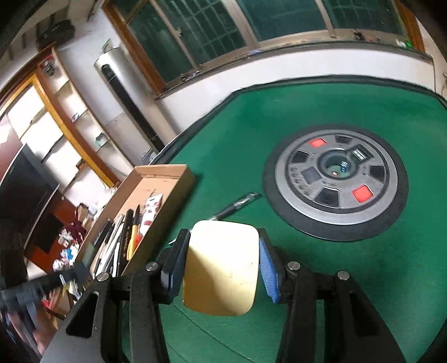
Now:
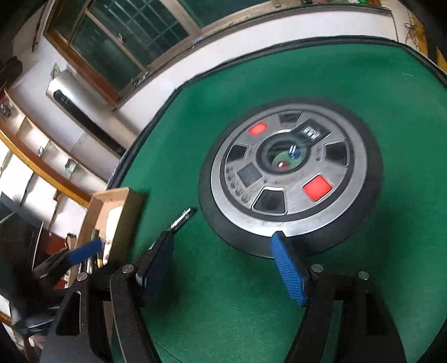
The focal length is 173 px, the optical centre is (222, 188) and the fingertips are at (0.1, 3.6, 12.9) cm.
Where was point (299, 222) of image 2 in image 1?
[348, 215]
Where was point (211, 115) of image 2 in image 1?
[273, 123]
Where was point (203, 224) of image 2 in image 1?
[267, 207]
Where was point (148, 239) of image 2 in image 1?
[198, 217]
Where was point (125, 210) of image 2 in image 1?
[178, 184]
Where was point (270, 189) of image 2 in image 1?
[328, 188]
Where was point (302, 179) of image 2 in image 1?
[352, 185]
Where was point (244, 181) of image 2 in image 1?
[306, 179]
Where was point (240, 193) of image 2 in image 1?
[303, 187]
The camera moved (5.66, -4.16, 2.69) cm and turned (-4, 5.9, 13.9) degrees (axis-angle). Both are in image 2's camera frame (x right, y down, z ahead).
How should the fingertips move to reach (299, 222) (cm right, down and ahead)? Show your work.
Match in image 1: (348, 215)
Lens distortion: too large to triangulate
Depth: about 13.4 cm
Right of the camera: about 6.5 cm
Down from the camera: about 2.9 cm
From the fingertips = (right, down, depth) - fingertips = (6.5, 2.9, 13.4) - (0.1, 3.6, 12.9) = (6.4, -0.7, 0.5) cm
Would the fingertips close on that exact spot? no
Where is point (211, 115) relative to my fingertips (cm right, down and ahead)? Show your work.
Match in image 1: (273, 123)
Lens distortion: too large to triangulate
Depth: about 31.0 cm
Right of the camera: about -2.1 cm
Down from the camera: about -13.9 cm
From the fingertips = (right, down, depth) - fingertips = (-2.1, -13.9, 31.0) - (0.1, 3.6, 12.9) = (-2.2, -17.5, 18.1) cm
Would the fingertips close on that exact spot? no
